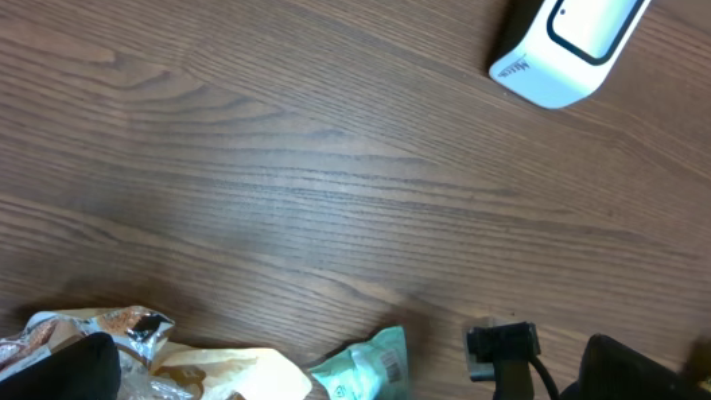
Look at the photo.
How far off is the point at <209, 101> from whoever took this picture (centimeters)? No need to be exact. 35 centimeters, roughly.
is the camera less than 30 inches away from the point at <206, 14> yes
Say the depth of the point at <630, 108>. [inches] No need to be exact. 19 inches from the camera.
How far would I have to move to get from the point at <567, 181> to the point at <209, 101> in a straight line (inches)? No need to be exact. Somewhere around 14 inches.
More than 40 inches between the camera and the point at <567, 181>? no
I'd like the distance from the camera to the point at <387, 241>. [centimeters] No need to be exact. The camera is 39 centimeters from the point at <387, 241>.
